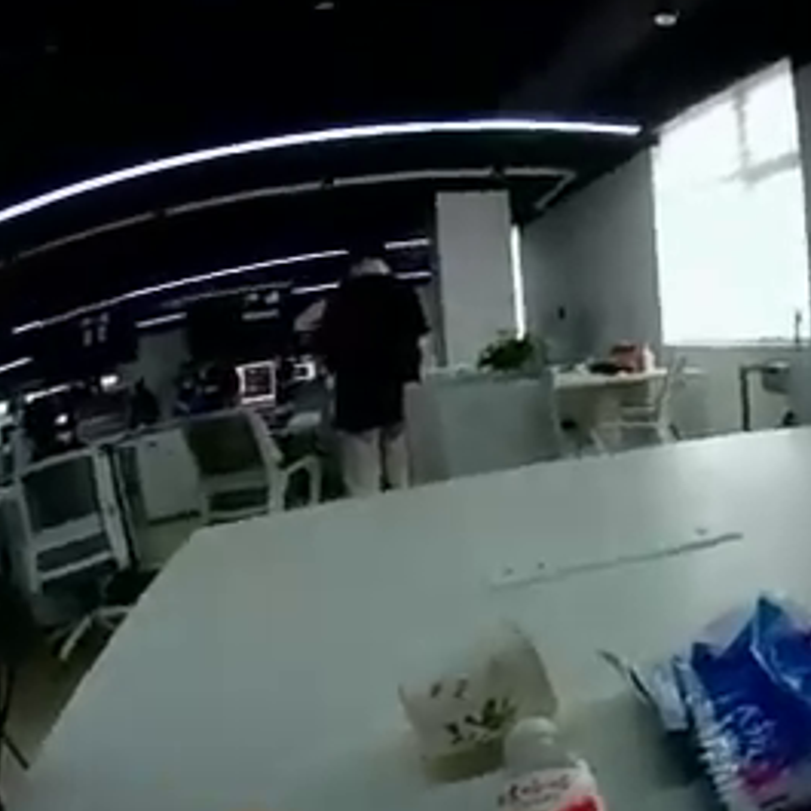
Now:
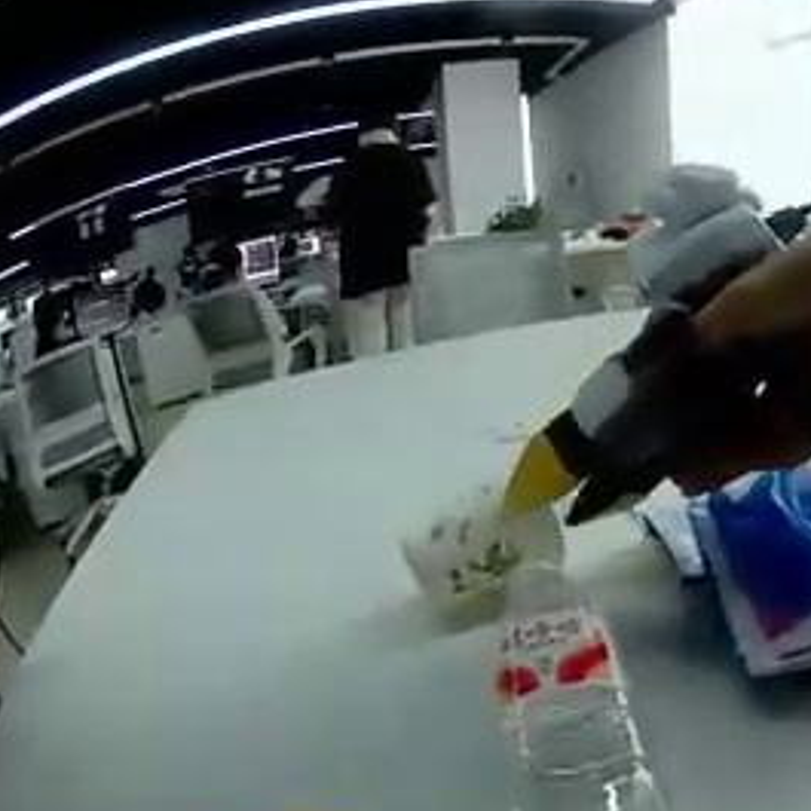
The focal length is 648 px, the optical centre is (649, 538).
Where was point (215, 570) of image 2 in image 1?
[217, 705]
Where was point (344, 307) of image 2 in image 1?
[339, 438]
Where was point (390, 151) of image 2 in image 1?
[381, 281]
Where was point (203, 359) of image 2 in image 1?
[198, 478]
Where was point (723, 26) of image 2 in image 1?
[704, 157]
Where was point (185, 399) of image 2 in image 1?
[181, 517]
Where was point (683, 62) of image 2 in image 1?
[667, 195]
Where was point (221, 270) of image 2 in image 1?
[219, 393]
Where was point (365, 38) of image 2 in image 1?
[364, 163]
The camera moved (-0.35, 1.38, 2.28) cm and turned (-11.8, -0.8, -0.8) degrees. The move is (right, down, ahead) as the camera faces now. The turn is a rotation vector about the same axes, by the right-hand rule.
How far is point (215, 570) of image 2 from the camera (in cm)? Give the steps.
Same point in image 1: (217, 705)
Lens distortion: too large to triangulate
Depth ≈ 41.6 cm
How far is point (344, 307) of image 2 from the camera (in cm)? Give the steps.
Same point in image 1: (339, 438)
Lens distortion: too large to triangulate
Depth ≈ 250.6 cm
